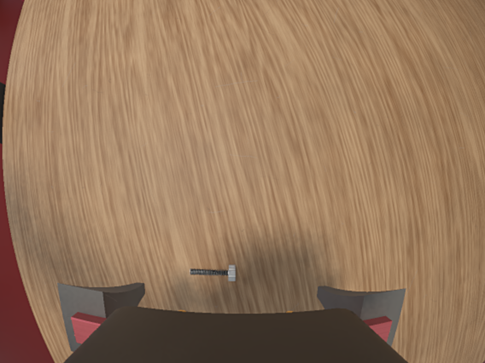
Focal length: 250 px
[request] What's the remaining forward stroke to the bolt near (216, 272)?
[reply] About 7.6 centimetres.
[request] Along the approach axis, how far is the spot at pixel (435, 46) ahead of the jaws?
[reply] About 8.8 centimetres.
[request] If I'm looking through this camera, how far away is the spot at pixel (120, 185)?
[reply] About 21.2 centimetres.
[request] what's the in-plane offset to the spot at pixel (120, 185) from the tool tip's line
[reply] Left 10.0 centimetres; up 6.1 centimetres.
